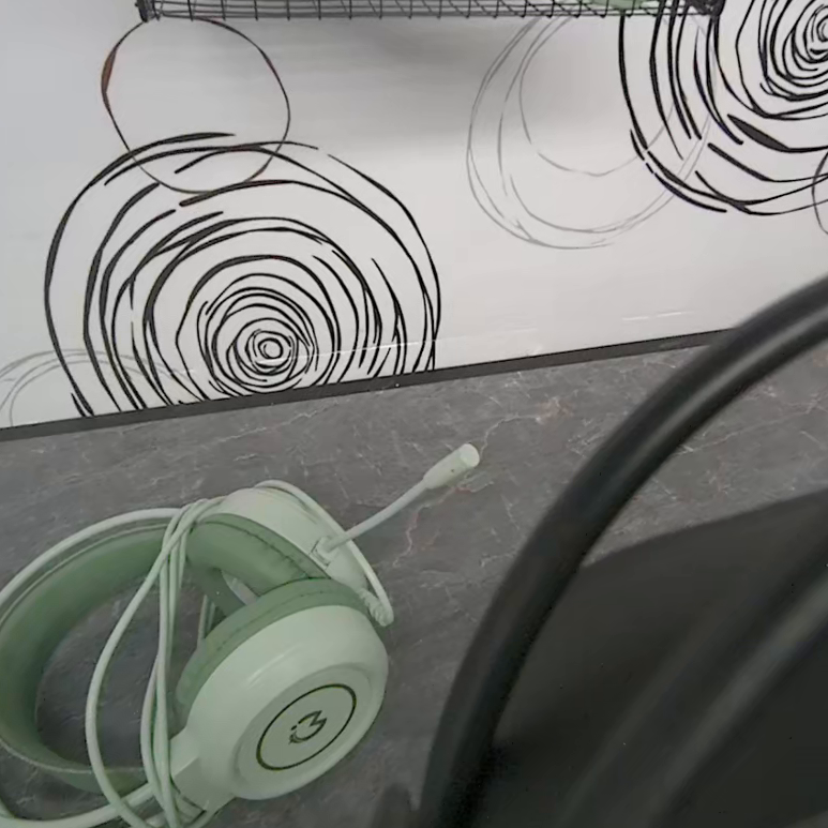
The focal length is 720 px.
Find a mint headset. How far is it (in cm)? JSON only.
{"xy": [271, 703], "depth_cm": 31.6}
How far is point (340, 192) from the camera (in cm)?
55.9
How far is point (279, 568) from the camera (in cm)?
36.1
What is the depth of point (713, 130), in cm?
59.0
